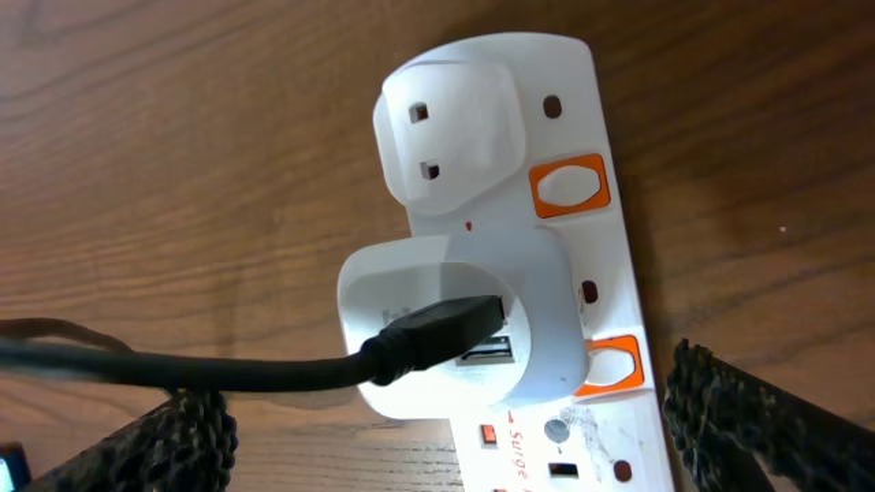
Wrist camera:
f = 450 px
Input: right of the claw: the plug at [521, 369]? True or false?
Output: True
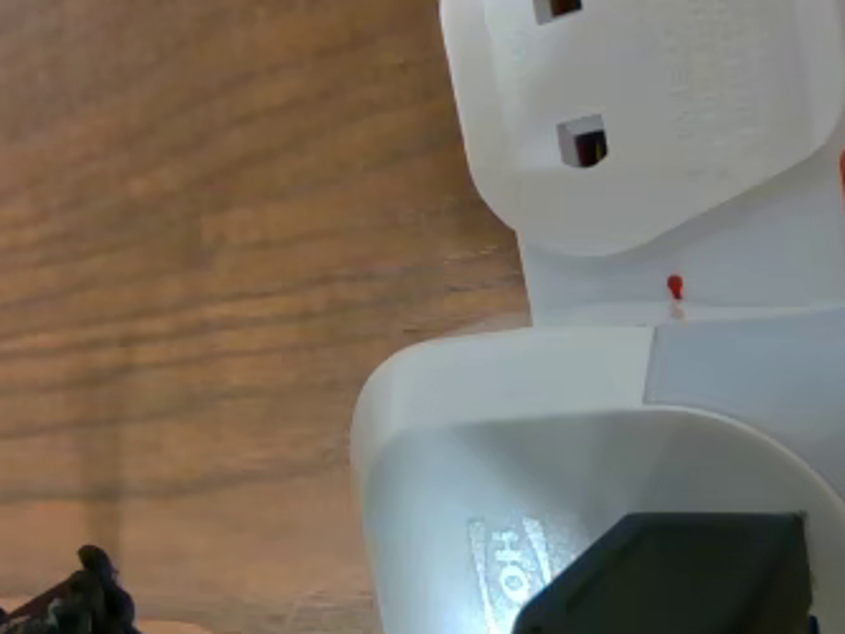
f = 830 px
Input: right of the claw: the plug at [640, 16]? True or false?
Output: True
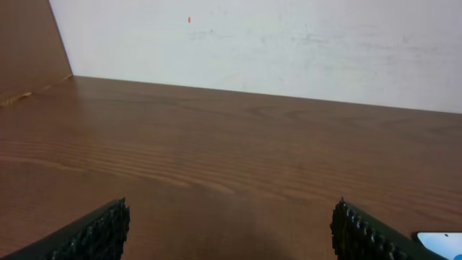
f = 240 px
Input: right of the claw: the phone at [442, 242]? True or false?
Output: True
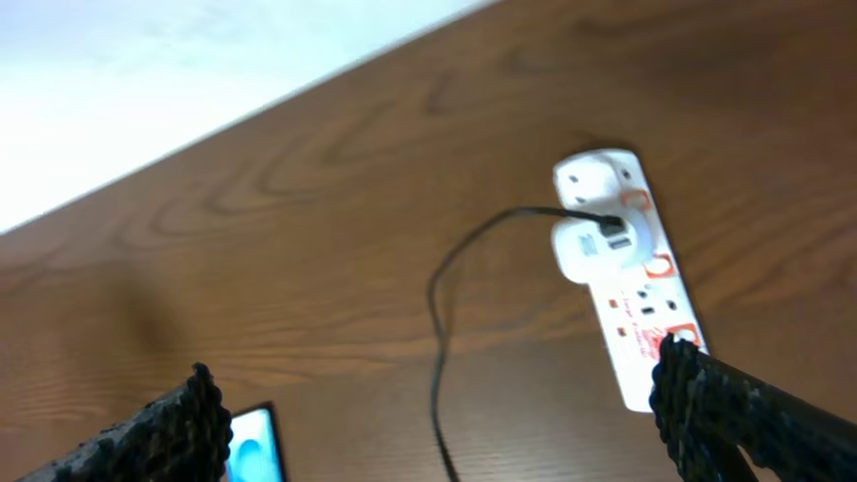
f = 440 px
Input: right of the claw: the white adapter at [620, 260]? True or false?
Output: True
